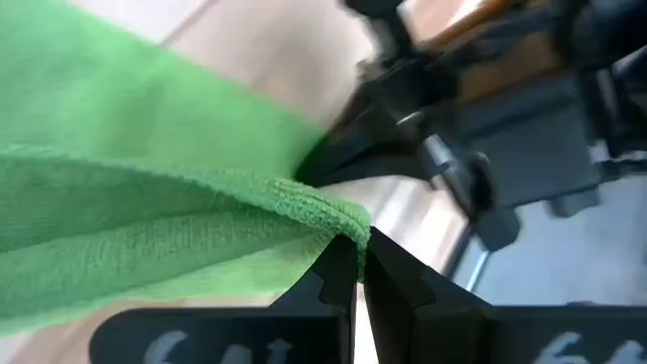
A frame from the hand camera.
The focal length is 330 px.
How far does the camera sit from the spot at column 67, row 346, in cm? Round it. 14 centimetres.
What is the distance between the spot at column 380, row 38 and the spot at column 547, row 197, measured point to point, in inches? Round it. 4 inches.
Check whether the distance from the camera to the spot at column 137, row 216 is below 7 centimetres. No.
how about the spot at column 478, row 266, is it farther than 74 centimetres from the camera No.
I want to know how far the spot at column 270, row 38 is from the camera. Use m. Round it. 0.19 metres.
